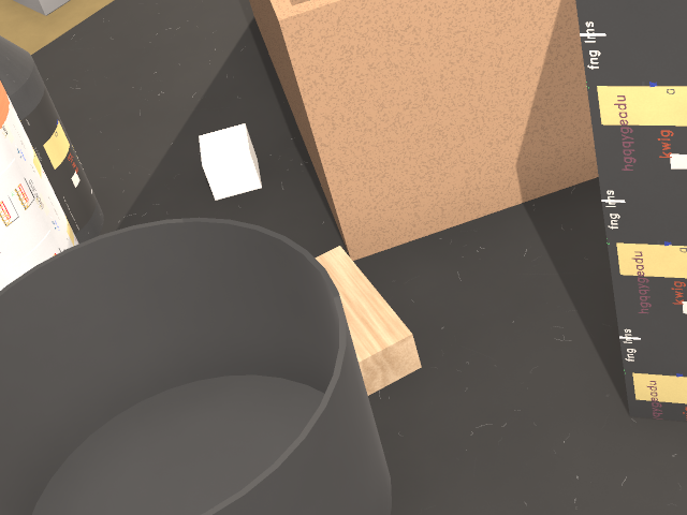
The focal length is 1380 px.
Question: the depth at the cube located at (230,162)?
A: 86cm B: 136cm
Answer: A

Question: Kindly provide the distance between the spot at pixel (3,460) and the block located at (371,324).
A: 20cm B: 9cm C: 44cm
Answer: A

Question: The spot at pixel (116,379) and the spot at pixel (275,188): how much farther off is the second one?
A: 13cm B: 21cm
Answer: A

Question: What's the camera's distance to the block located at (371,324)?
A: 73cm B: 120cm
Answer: A

